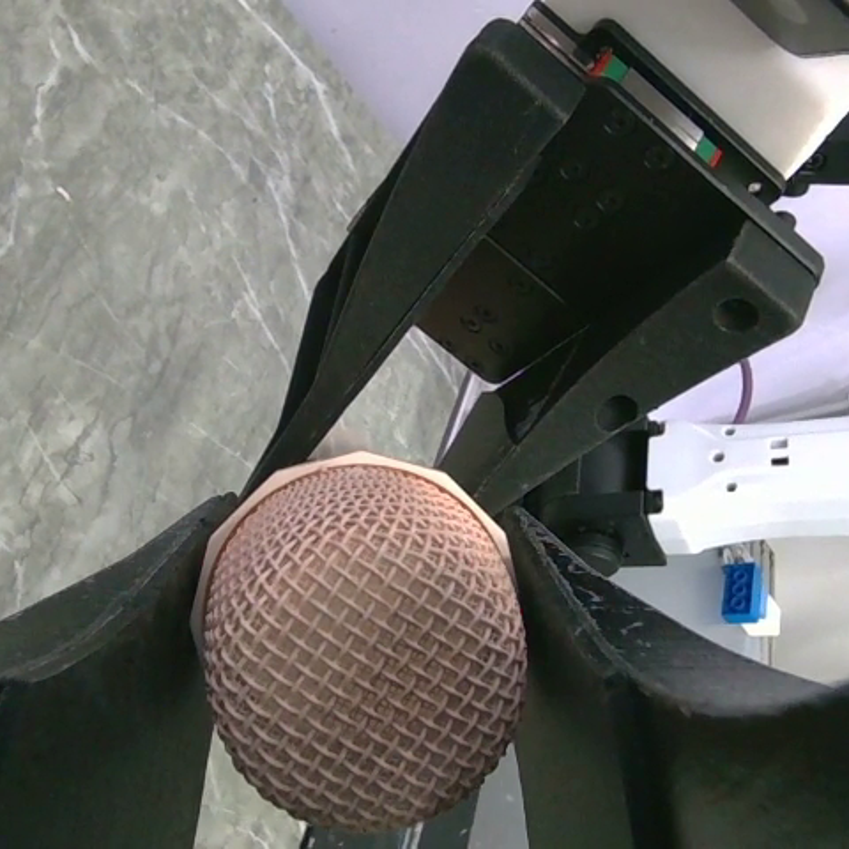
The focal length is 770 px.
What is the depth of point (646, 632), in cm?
8.5
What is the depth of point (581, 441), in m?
0.171
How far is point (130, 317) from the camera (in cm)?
38.6
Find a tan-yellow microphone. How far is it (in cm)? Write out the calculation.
Pixel: (358, 618)
Opposite edges: (207, 679), (519, 608)
Apparent size = sqrt((519 - 207)^2 + (679 - 608)^2) = 320 px
True size ≈ 4.5 cm
Distance from the camera = focal length * true size / apparent size = 770 * 4.5 / 320 = 10.8 cm
